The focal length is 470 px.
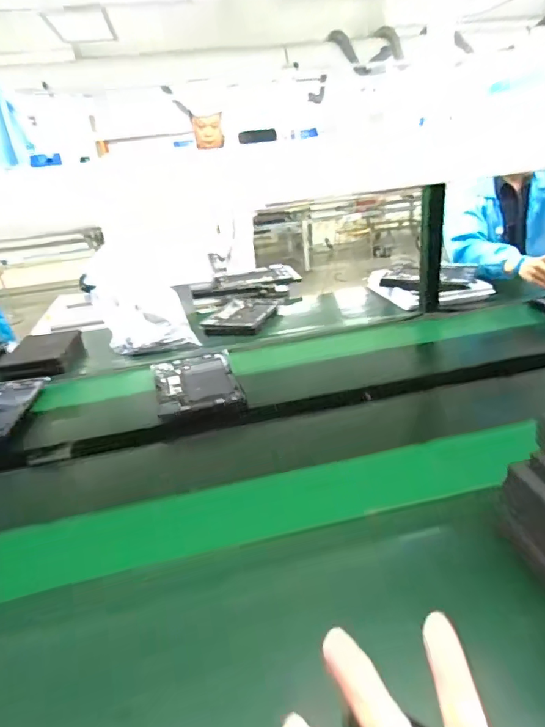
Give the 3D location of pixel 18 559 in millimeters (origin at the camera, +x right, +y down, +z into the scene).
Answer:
(-438, 339, 804)

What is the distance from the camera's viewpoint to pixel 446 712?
7.52 inches

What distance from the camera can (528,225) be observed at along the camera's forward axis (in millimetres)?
1595

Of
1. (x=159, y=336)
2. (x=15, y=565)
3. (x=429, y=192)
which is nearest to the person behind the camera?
(x=15, y=565)

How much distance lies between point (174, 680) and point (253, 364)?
0.639 metres

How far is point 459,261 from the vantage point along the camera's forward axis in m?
1.536

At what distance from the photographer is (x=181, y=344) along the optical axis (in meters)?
1.248

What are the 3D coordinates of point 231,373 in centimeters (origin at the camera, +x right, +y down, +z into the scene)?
(-8.9, 2.2, 101.8)

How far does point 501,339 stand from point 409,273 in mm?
501

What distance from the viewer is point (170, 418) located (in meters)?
0.906

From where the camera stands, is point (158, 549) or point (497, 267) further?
point (497, 267)

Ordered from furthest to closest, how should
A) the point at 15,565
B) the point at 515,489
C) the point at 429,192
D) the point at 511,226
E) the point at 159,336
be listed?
1. the point at 511,226
2. the point at 159,336
3. the point at 429,192
4. the point at 15,565
5. the point at 515,489

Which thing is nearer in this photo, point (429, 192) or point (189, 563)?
point (189, 563)

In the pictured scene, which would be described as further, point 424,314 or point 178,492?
point 424,314

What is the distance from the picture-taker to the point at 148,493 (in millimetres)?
876

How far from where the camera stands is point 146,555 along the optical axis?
854 mm

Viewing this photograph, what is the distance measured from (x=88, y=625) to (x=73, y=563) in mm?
125

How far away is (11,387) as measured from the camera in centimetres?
105.4

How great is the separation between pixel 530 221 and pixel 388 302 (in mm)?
638

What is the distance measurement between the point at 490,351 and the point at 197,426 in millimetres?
720

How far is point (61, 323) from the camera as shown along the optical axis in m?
1.682

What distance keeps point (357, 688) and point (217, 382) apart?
0.813 m

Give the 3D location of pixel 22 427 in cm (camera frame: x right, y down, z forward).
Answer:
(-54.4, 13.9, 101.7)
